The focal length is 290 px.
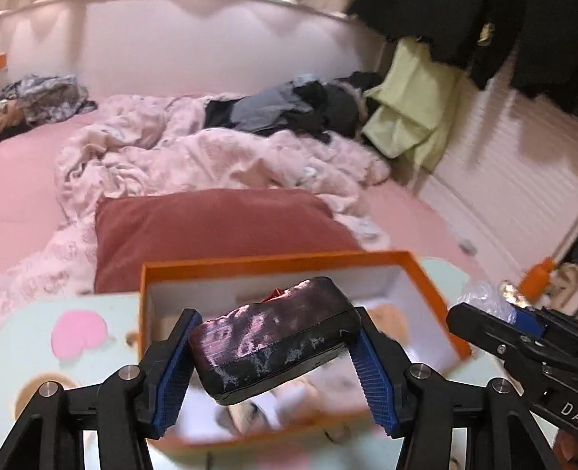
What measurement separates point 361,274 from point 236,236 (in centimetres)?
13.1

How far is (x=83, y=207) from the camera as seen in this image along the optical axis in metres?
0.420

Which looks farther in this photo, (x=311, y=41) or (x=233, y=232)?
(x=311, y=41)

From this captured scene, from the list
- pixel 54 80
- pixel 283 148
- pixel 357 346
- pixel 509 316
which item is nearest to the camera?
pixel 357 346

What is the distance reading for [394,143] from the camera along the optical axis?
0.995 m

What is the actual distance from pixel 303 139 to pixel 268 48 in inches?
20.77

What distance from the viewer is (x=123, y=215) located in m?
0.319

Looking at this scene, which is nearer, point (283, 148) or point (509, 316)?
point (509, 316)

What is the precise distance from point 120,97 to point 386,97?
98.6 centimetres

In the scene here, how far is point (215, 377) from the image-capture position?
80 mm

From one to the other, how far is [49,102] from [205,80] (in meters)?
0.691

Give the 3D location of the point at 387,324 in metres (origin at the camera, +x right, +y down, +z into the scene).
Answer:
(0.087, 0.078, 0.241)

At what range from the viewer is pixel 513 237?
2.303 feet

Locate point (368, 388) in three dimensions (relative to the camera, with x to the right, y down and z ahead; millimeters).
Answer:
(26, 49, 82)

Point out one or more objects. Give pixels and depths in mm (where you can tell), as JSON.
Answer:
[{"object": "crumpled quilt", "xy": [202, 151], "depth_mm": 550}, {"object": "dark red pillow", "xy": [217, 223], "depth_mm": 307}, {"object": "pale green mat", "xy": [35, 371]}, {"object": "orange box", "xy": [269, 265], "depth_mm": 216}]

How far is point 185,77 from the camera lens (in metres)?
1.076

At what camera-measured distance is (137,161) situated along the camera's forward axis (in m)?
0.584

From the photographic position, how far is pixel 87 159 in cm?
48.9
